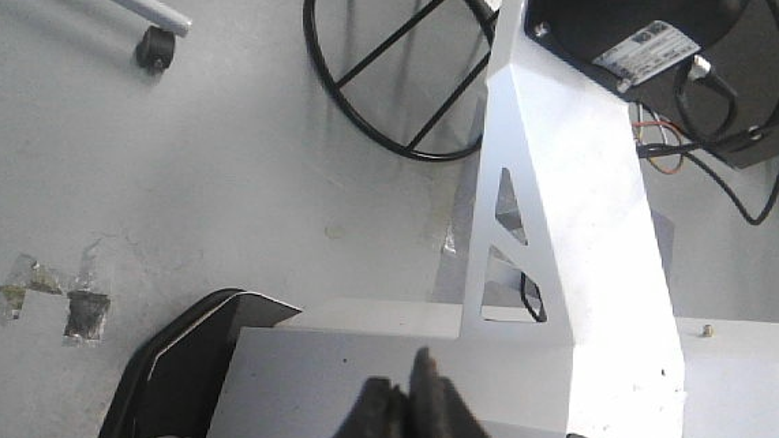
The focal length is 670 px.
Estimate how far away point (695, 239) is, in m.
1.814
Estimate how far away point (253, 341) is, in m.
0.827
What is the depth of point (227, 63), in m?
1.145
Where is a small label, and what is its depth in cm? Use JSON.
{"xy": [658, 45], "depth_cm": 40.7}
